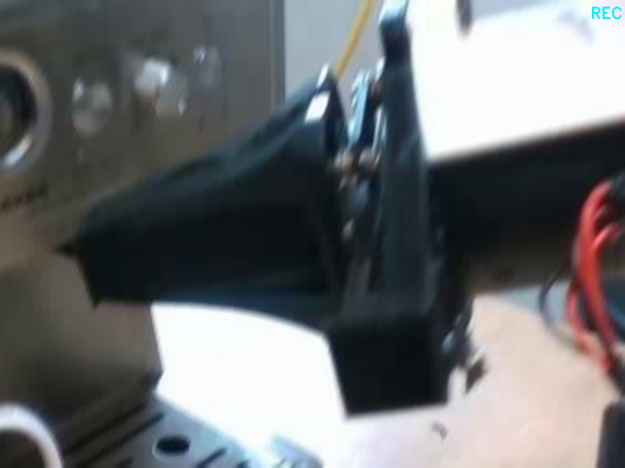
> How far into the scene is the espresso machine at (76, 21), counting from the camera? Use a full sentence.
The espresso machine at (76, 21) is at a depth of 38.8 centimetres.
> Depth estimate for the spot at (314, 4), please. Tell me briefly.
The depth at the spot at (314, 4) is 176.6 centimetres.
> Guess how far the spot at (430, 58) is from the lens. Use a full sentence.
The range from the camera to the spot at (430, 58) is 24.4 centimetres.
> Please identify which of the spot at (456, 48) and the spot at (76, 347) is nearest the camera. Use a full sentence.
Looking at the spot at (456, 48) and the spot at (76, 347), the camera sits closer to the spot at (456, 48).
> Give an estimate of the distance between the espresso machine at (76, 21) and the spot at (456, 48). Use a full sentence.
The Euclidean distance from the espresso machine at (76, 21) to the spot at (456, 48) measures 18.7 centimetres.
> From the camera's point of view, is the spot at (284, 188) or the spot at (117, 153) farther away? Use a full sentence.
Comparing the spot at (284, 188) and the spot at (117, 153), the more distant object is the spot at (117, 153).
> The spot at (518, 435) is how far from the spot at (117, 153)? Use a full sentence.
As the crow flies, the spot at (117, 153) to the spot at (518, 435) is 36.5 centimetres.
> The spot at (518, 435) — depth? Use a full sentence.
From the lens, the spot at (518, 435) is about 68.7 centimetres away.
